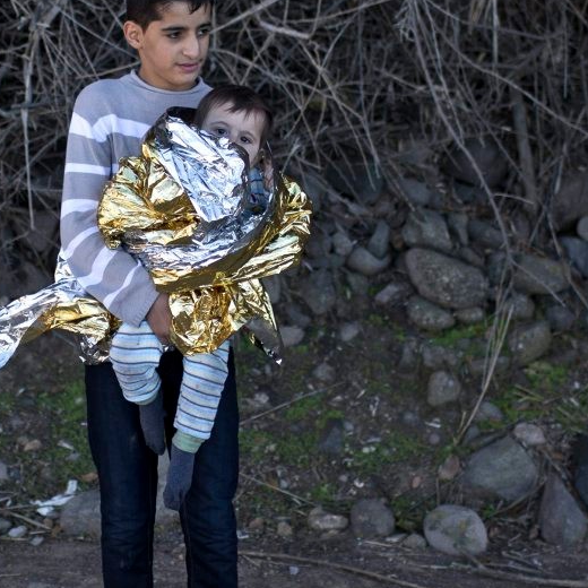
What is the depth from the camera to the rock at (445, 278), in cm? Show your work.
Edges: (401, 263), (488, 295)
Real span parallel to the image plane ≈ 31.7 cm
Span in pixels = √((488 - 401)² + (295 - 263)²) = 93 px
Focal length ≈ 1220 px
Distance from the camera = focal length · real span / span in pixels = 1220 · 31.7 / 93 = 415.8 cm
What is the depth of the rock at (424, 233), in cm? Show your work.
Edges: (400, 233), (450, 233)
Real span parallel to the image plane ≈ 17.7 cm
Span in pixels = 450 - 400 = 50 px
Distance from the camera = focal length · real span / span in pixels = 1220 · 17.7 / 50 = 431.9 cm
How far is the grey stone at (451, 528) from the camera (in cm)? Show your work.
Edges: (422, 533), (487, 533)
Real span parallel to the image plane ≈ 19.3 cm
Span in pixels = 487 - 422 = 65 px
Distance from the camera = focal length · real span / span in pixels = 1220 · 19.3 / 65 = 362.2 cm
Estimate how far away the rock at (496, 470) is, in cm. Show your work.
Edges: (461, 474), (540, 474)
Real span parallel to the image plane ≈ 24.7 cm
Span in pixels = 540 - 461 = 79 px
Distance from the camera = focal length · real span / span in pixels = 1220 · 24.7 / 79 = 381.4 cm
